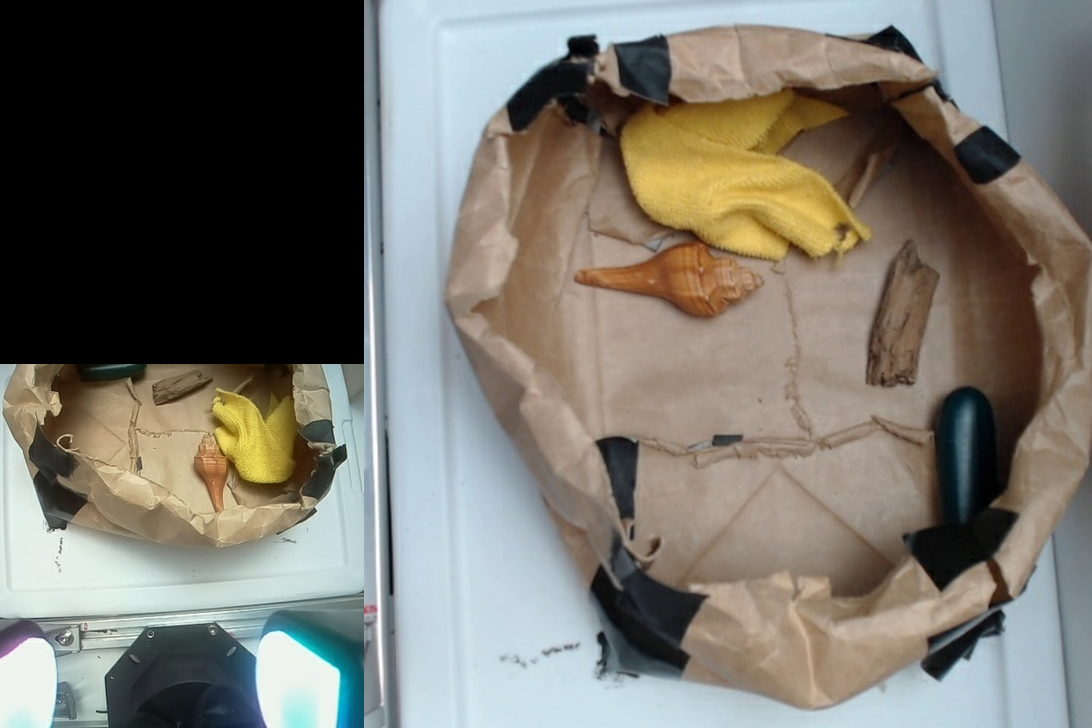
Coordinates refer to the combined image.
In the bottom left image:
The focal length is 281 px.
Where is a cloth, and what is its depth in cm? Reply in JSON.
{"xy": [257, 438], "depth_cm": 25.2}
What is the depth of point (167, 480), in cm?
28.2
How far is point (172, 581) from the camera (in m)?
0.28
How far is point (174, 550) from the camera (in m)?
0.28
